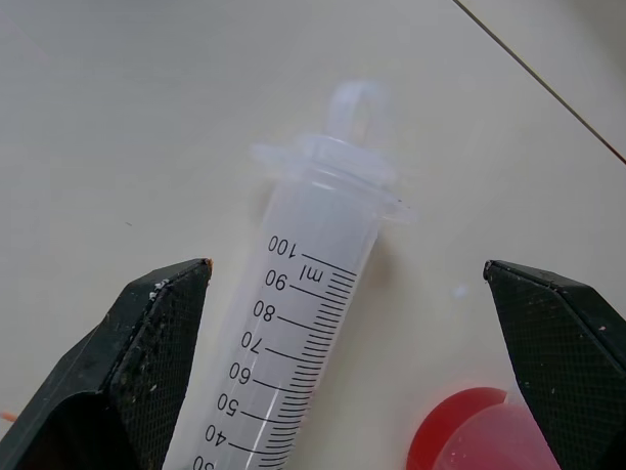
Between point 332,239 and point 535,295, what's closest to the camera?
point 535,295
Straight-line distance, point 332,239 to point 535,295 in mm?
61
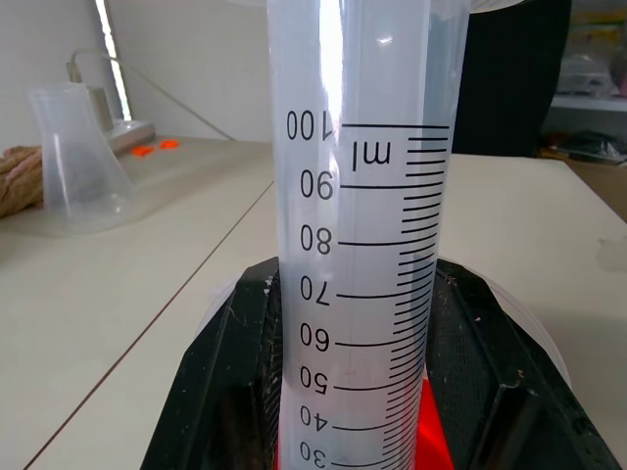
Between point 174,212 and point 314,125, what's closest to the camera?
point 314,125
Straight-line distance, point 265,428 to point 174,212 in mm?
400
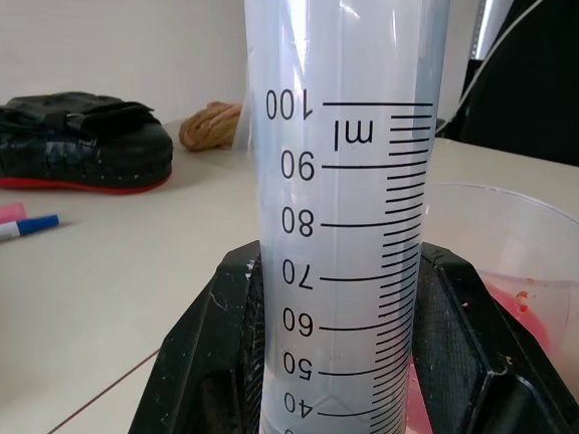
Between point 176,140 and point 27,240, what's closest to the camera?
point 27,240
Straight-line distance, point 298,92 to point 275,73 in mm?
5
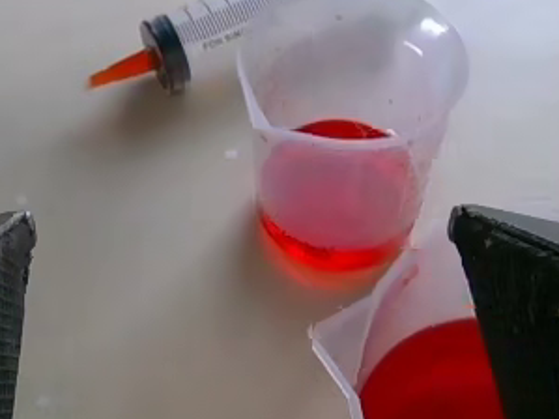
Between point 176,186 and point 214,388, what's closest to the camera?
point 214,388
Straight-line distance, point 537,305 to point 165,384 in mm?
221
